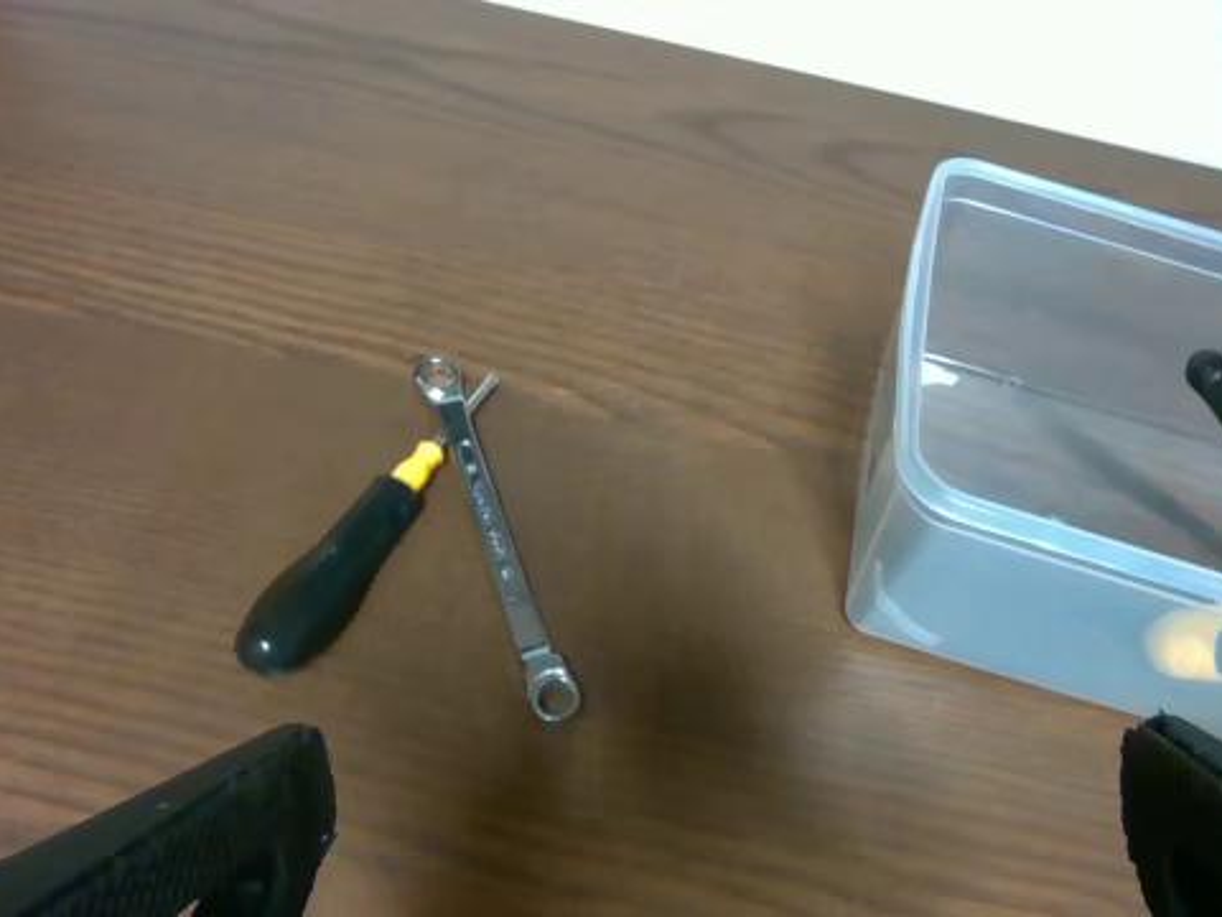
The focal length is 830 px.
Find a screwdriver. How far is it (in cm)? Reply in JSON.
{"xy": [304, 610], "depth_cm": 26.3}
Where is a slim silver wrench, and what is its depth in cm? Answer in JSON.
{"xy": [439, 380], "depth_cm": 35.3}
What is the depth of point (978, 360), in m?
0.408
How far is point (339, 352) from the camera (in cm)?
35.9
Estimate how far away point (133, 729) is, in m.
0.248
